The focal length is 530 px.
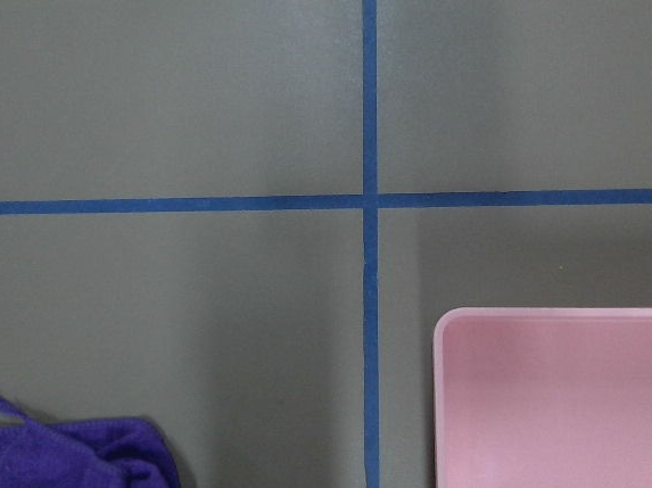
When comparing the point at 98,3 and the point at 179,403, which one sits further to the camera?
the point at 98,3

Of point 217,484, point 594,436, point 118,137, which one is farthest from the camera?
point 118,137

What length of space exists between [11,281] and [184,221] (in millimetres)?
139

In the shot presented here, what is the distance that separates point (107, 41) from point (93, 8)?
0.097ft

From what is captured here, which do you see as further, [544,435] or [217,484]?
[217,484]

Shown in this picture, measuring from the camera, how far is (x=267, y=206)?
14.67 inches

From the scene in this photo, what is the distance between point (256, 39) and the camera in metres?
0.384

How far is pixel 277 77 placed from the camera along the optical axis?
38.0 cm

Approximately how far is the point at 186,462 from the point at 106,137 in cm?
24.1

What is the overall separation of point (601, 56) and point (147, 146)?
0.326m

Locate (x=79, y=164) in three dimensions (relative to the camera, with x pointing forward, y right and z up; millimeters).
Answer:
(389, -184, 59)

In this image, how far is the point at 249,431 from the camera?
0.362 metres

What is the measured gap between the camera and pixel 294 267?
36.8cm

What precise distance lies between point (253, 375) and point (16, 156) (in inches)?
9.61

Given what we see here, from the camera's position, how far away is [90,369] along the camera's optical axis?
37.8 centimetres

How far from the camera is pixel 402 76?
0.371 m

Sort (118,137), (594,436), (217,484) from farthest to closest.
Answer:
(118,137), (217,484), (594,436)

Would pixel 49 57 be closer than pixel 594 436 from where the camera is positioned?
No

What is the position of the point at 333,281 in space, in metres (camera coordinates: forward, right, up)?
(0.364, 0.005, -0.026)

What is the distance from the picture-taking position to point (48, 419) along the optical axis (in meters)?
0.380

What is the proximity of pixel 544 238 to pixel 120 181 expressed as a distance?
302 millimetres

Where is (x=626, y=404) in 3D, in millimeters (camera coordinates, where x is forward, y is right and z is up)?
(333, 189, -101)

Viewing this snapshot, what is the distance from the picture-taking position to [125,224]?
1.254 ft
